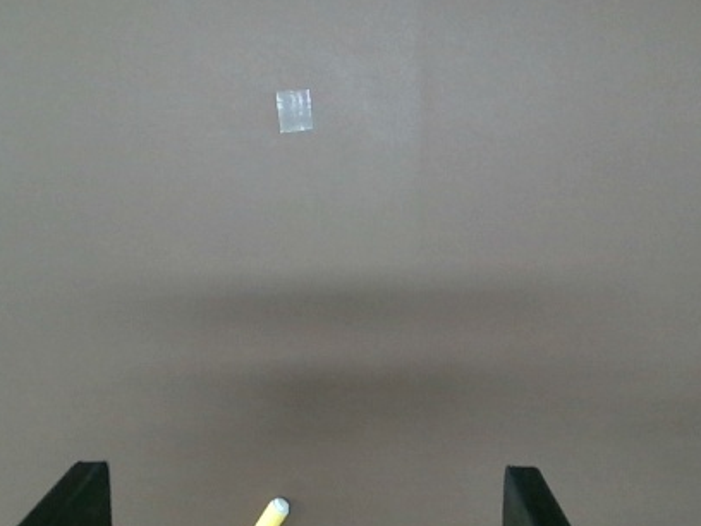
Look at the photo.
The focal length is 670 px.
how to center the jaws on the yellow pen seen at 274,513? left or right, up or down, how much 4.8 cm to the left, 18.3 cm down.
